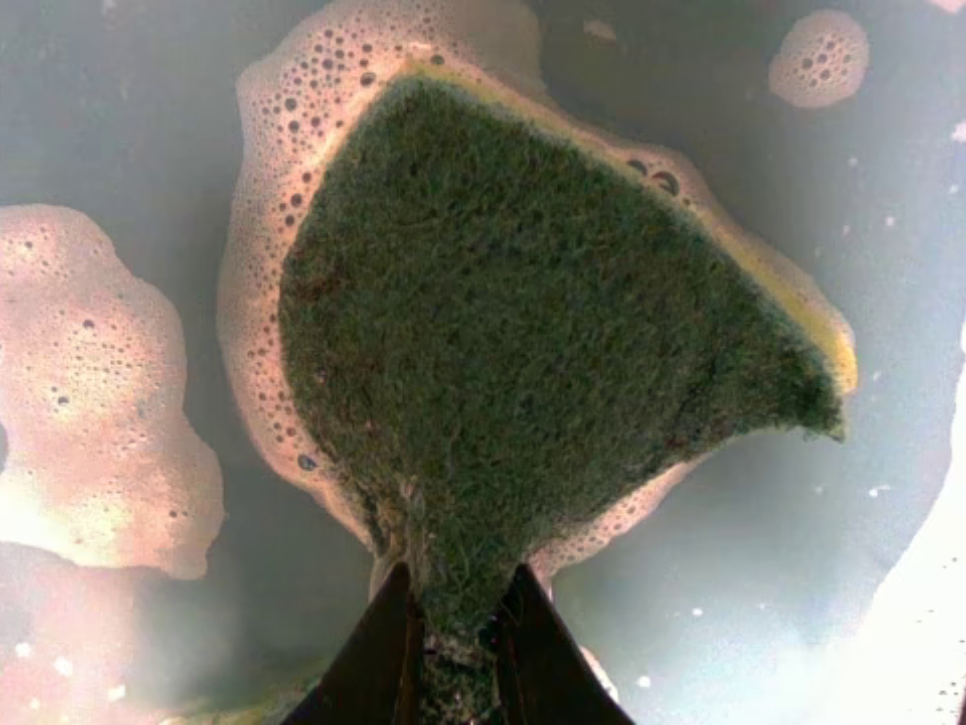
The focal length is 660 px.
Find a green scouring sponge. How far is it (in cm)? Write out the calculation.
Position in the image: (538, 341)
Edge pixels: (339, 150), (613, 502)
Size in the image = √((613 - 339)² + (502 - 150)²) = 446 px
Actual size ≈ 5.7 cm
Distance = focal length × actual size / size in the image = 660 × 5.7 / 446 = 8.4 cm
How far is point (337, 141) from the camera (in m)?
0.080
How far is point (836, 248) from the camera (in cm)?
8.8
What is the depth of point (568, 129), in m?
0.082
